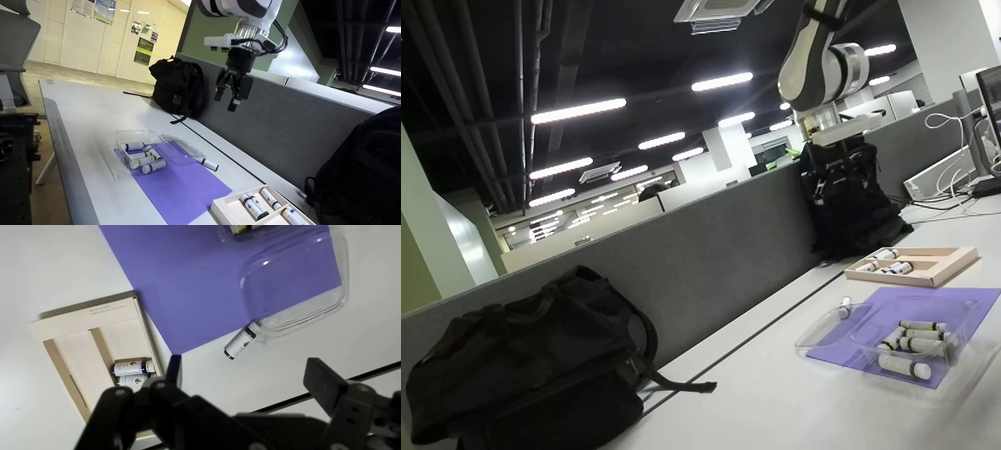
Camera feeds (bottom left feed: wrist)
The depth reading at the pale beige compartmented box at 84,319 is 0.379 m.
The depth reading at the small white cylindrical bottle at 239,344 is 0.412 m.
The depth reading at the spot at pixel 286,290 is 0.400 m.
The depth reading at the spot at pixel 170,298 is 0.397 m.
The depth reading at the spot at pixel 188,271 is 0.382 m.
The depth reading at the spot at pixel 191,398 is 0.098 m.
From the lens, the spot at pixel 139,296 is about 0.394 m away.
